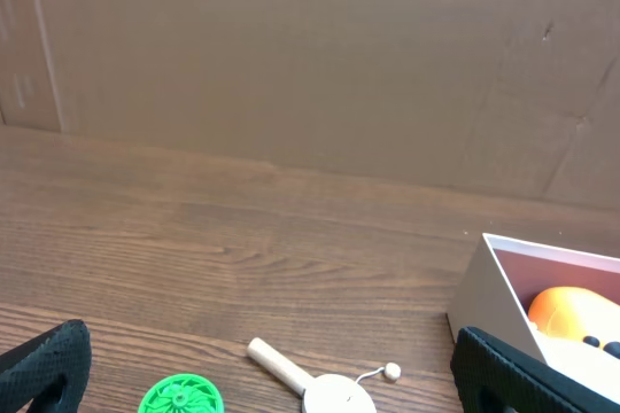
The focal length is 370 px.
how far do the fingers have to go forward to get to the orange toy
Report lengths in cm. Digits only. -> 14.3
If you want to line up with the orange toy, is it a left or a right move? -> right
